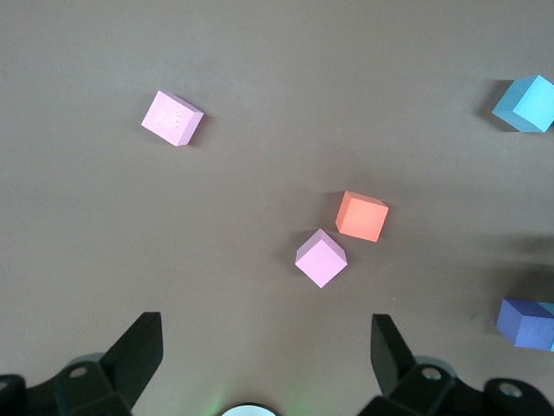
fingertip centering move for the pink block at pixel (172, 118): 0.166 m left, then 0.152 m up
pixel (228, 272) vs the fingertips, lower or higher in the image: higher
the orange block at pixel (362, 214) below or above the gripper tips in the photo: above
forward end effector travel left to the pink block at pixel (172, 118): 0.385 m
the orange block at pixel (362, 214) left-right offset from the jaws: 0.125 m right
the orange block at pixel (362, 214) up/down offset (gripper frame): 0.004 m up
